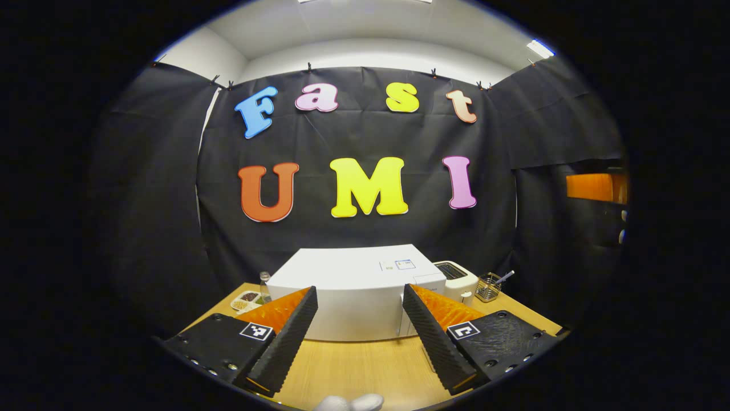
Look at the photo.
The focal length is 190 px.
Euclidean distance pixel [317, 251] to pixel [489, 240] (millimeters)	866
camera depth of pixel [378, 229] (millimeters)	784
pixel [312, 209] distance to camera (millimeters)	749
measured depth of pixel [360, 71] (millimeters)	740
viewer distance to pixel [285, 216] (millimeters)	727
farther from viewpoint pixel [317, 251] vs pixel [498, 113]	pixel [498, 113]
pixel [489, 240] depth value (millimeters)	799
